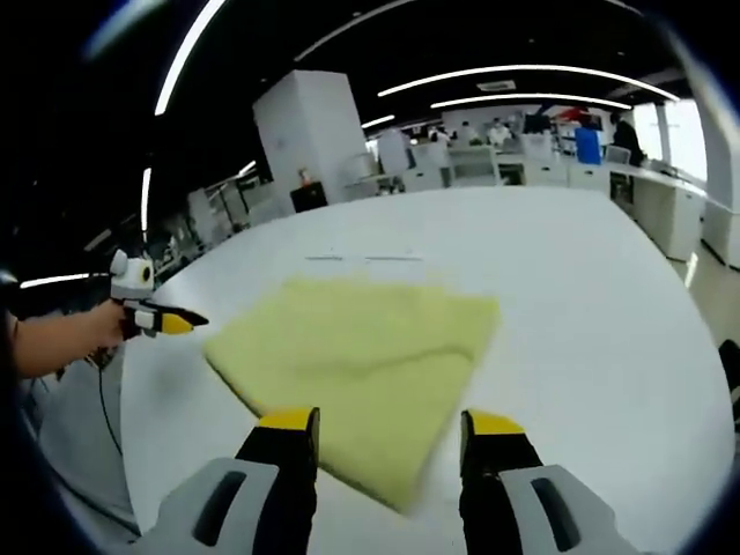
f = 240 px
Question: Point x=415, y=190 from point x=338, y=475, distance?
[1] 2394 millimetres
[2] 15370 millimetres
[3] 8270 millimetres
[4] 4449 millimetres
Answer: 1

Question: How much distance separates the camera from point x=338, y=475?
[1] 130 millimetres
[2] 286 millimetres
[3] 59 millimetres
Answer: 1

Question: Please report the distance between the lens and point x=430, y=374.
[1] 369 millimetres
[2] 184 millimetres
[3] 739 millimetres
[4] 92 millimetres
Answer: 2

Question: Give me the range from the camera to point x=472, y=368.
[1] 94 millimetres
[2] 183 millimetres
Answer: 2

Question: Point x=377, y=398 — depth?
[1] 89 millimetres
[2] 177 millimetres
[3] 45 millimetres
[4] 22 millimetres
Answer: 2

